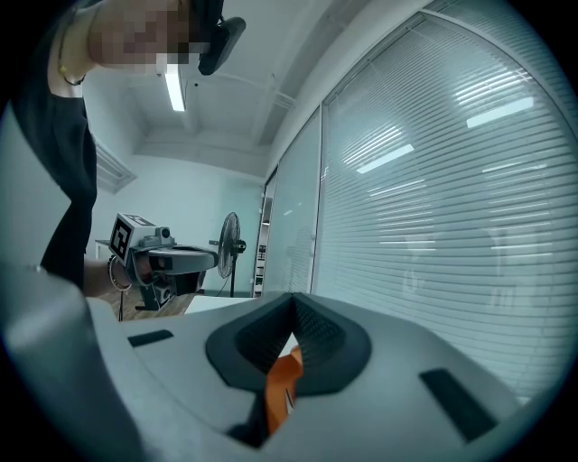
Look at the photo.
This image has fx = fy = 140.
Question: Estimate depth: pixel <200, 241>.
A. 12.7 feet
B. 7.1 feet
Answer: B.

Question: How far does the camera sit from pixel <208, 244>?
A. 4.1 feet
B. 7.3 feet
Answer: B.

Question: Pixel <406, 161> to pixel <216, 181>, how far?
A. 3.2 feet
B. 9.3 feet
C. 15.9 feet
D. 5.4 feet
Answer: B.

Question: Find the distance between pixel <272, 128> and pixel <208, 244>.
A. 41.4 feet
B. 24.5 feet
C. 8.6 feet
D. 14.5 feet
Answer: C.

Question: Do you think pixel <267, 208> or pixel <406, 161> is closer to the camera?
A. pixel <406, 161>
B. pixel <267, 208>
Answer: A.

